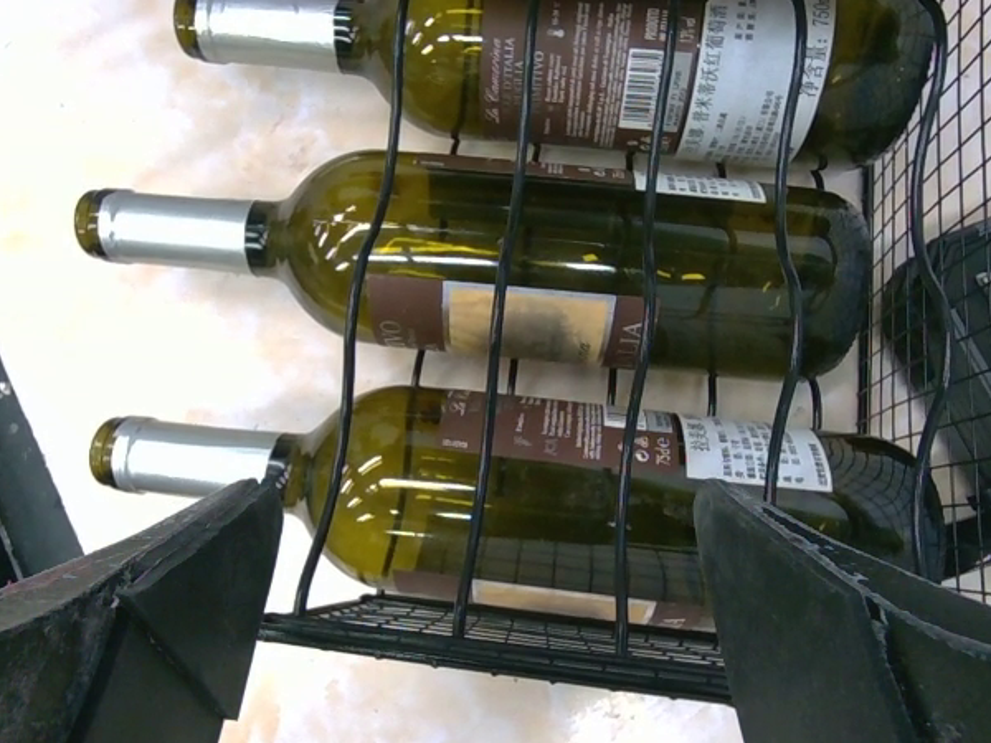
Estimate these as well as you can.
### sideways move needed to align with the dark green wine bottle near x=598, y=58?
Centering the tool tip on the dark green wine bottle near x=598, y=58 calls for a sideways translation of 4.1 centimetres right.

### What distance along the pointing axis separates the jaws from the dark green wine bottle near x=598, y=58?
To be level with the dark green wine bottle near x=598, y=58, the gripper must still advance 18.1 centimetres.

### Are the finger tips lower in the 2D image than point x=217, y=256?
Yes.

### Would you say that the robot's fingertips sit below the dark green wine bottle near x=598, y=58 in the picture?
Yes.

